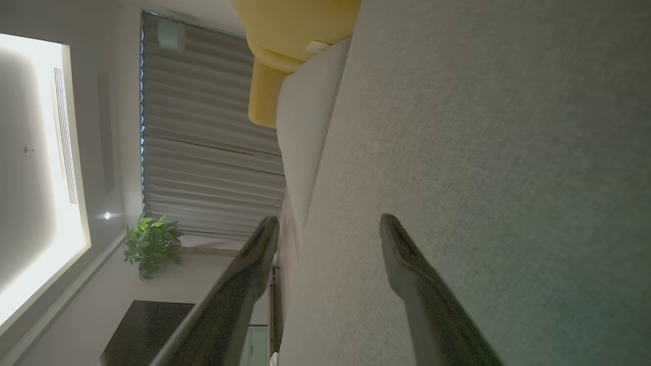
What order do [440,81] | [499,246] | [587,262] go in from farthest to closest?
[440,81], [499,246], [587,262]

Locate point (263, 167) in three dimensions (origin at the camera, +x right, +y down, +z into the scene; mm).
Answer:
(-992, -567, 3982)

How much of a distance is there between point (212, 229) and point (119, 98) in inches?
88.51

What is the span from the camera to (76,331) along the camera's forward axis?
7.536 ft

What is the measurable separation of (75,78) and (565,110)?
3837 millimetres

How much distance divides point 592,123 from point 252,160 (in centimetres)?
406.4

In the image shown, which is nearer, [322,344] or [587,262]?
[587,262]

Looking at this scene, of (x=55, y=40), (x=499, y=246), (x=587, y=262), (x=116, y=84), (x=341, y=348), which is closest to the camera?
(x=587, y=262)

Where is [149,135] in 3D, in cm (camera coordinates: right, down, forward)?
(-250.1, -95.1, 348.4)

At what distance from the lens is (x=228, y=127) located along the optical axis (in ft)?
11.974

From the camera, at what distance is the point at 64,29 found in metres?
2.219

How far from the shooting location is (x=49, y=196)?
233.6cm

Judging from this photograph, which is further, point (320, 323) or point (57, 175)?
point (57, 175)

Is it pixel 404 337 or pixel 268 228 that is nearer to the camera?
pixel 268 228

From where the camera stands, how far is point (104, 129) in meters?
3.072

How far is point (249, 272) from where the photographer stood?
0.078 m

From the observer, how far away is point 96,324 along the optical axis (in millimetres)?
2430

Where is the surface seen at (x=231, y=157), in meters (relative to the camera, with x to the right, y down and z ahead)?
(-1.446, -0.695, 3.828)

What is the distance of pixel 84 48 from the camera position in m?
2.529

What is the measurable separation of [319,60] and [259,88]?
215.7 centimetres

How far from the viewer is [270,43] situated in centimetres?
120.7

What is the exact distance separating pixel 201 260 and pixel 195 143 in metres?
1.741

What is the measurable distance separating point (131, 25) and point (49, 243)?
8.818 ft
